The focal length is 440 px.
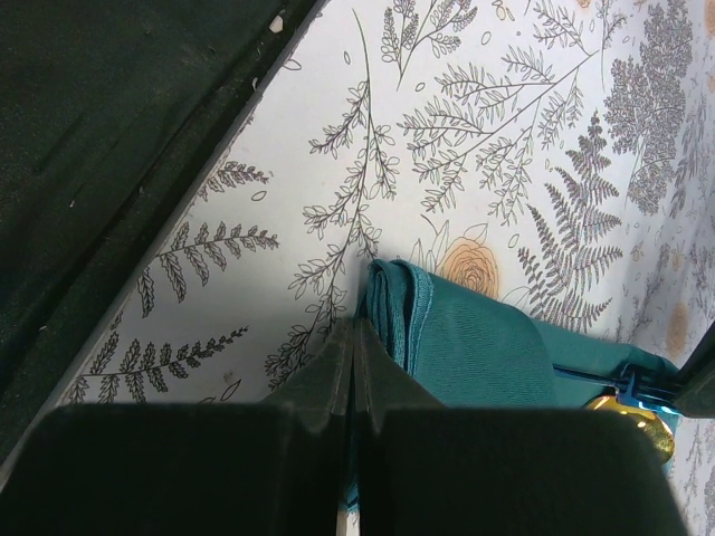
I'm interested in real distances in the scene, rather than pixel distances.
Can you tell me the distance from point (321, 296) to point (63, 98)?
8.9 cm

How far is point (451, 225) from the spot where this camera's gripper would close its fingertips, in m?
0.065

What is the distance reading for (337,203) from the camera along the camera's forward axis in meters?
0.150

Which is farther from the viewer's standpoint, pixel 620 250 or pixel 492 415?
pixel 620 250

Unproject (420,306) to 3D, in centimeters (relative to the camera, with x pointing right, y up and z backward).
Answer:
(2.1, -1.1, -14.4)

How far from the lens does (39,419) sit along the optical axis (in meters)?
0.106

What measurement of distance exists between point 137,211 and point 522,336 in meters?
0.144

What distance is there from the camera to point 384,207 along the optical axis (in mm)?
161

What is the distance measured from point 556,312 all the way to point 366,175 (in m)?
0.138

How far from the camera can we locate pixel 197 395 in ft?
0.416

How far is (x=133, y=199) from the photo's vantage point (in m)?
0.115

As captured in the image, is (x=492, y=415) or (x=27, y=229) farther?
(x=27, y=229)

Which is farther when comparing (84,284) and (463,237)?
(463,237)

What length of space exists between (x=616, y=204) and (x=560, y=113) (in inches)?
3.00

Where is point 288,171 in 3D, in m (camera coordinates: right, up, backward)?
(-0.022, 0.032, -0.139)

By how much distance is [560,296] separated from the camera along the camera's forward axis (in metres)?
0.232

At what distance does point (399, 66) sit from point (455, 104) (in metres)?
0.031

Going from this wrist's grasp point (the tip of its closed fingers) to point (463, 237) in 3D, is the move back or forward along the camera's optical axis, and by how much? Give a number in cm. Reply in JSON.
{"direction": "forward", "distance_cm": 3.7}

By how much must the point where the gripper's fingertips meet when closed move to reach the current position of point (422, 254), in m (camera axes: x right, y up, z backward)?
(0.027, 0.027, -0.024)

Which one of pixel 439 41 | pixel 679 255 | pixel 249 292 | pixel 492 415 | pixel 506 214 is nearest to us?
pixel 492 415

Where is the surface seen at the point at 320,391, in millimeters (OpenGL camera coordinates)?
(-7, -23, -85)

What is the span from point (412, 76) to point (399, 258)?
69 mm

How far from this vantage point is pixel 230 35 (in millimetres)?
126

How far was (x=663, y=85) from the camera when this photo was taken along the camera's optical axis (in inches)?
11.36

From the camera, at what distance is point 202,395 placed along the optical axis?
0.418 feet

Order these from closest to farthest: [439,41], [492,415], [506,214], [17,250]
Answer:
[492,415] < [17,250] < [439,41] < [506,214]

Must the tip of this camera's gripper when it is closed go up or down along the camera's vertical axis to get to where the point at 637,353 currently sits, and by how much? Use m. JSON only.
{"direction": "down", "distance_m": 0.027}
